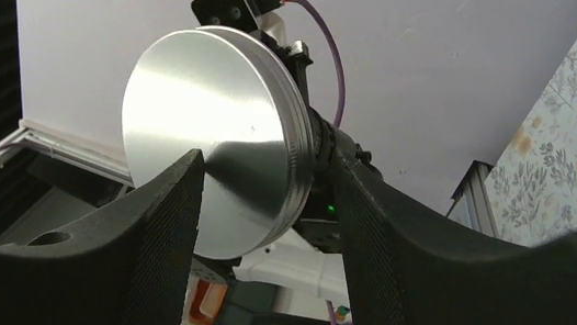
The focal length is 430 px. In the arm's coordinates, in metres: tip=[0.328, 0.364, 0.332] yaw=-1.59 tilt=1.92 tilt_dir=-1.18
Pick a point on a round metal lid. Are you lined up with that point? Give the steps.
Round metal lid: at (208, 88)
Going straight down, the gripper lands at: (267, 156)
Offset right in the picture ≈ 0.012 m (as if seen from straight overhead; perspective puts the point's pixel left of the landing spot)
Offset up in the picture ≈ -0.013 m (as if seen from straight overhead; perspective puts the point's pixel above the landing spot)
Picture right, in the arm's axes = (cos(yaw), sin(yaw)) = (cos(-1.59), sin(-1.59)) = (-0.019, -1.000)
Picture up, in the arm's axes = (-sin(yaw), cos(yaw)) = (1.000, -0.019)
Move = offset right · picture right + offset up · picture up = 0.012 · (-0.019, -1.000) + (-0.013) · (1.000, -0.019) = (-0.013, -0.012) m
New position = tip + move = (0.328, 0.364) + (-0.013, -0.012) = (0.315, 0.352) m
Distance to move = √((-0.013)² + (-0.012)²) = 0.018 m
Lined up (within 0.02 m)? 0.018 < 0.02, so yes
